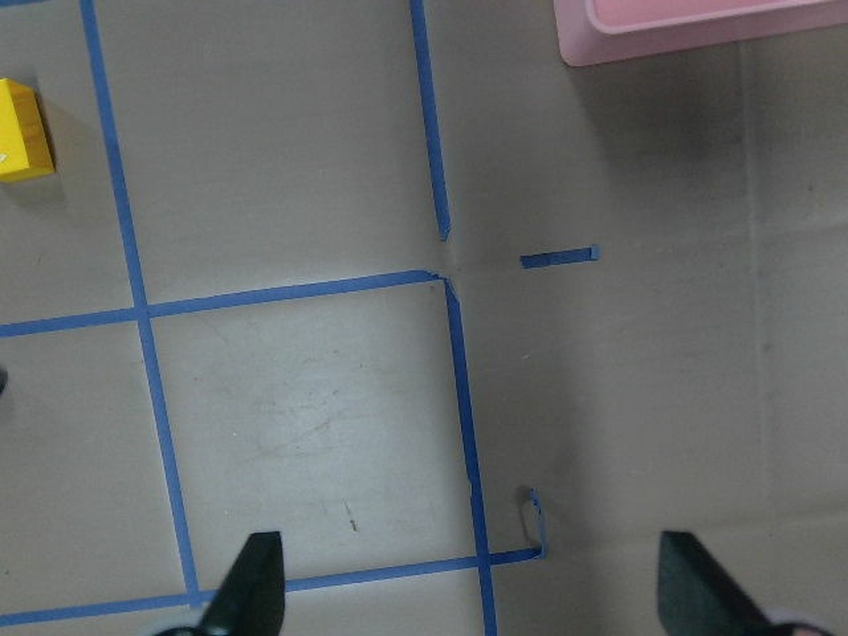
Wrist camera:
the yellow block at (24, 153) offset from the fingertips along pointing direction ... 28.5cm
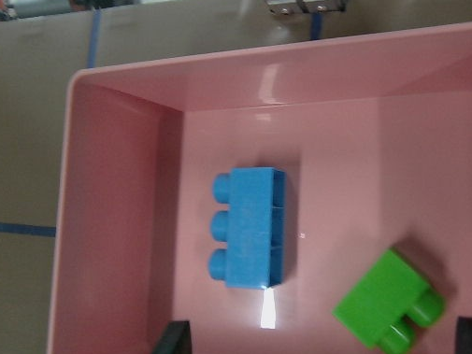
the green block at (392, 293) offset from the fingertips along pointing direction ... 14.3cm
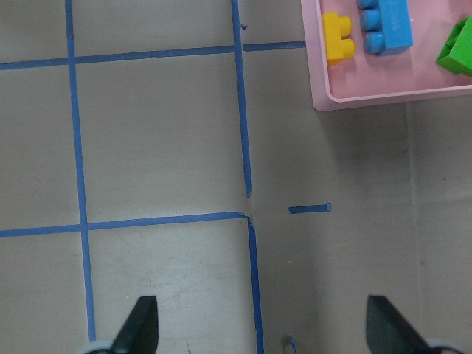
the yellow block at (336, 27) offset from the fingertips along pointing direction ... 32.9cm
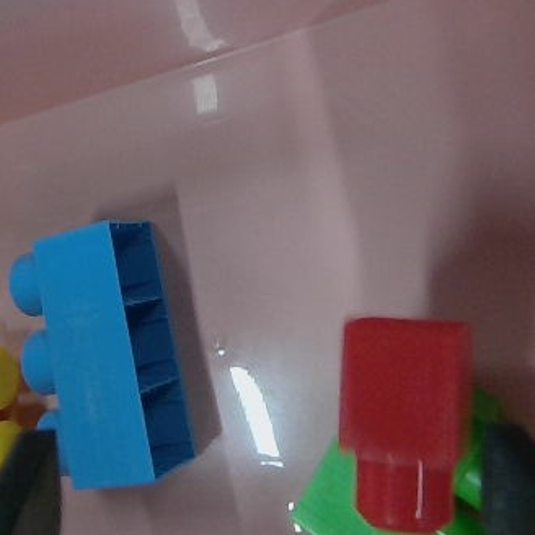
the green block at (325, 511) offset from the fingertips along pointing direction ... 7.8cm
